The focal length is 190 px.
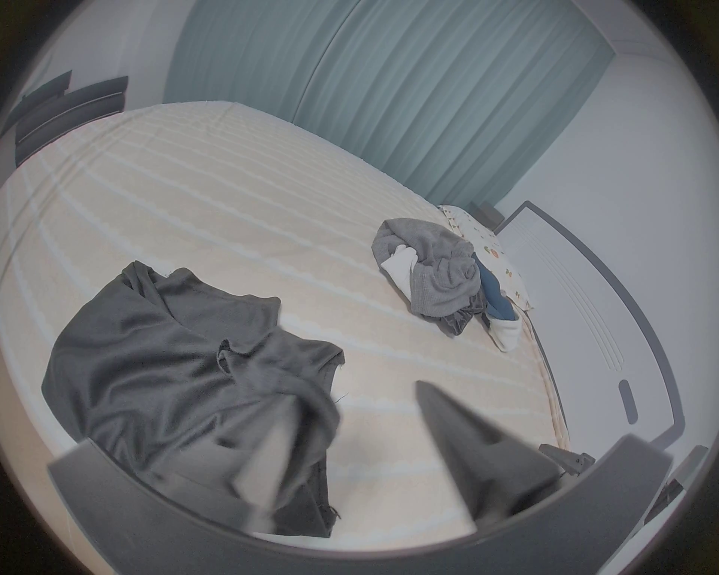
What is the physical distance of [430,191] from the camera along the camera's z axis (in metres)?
1.40

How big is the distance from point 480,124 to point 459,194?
569 millimetres

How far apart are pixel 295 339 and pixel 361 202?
1.593 feet

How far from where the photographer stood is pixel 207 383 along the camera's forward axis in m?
0.13

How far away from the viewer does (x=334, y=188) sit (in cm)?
53.4

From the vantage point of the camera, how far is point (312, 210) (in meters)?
0.40

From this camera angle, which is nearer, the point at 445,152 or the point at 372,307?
the point at 372,307

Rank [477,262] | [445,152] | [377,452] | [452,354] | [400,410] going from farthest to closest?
[445,152] > [477,262] > [452,354] > [400,410] > [377,452]

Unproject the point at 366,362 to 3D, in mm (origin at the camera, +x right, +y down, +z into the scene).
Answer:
(11, 98, 245)

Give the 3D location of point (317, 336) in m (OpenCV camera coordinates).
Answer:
(-0.050, 0.060, 0.234)

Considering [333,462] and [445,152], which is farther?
[445,152]

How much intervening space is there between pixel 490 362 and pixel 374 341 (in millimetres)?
329

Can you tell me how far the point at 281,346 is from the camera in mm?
188

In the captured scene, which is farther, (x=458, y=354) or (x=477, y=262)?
(x=477, y=262)

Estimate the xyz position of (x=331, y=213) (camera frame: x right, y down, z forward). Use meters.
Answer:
(-0.063, -0.171, 0.431)

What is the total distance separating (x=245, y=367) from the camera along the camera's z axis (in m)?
0.15

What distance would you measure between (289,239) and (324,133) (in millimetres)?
1388

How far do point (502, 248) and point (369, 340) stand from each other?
1.26m

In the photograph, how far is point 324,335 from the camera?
240 millimetres

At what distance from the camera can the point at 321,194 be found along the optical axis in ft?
1.54

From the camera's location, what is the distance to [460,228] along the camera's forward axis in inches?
36.19

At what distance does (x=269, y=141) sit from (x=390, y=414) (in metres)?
0.85

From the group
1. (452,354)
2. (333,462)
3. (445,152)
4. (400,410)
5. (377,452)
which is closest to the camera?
(333,462)
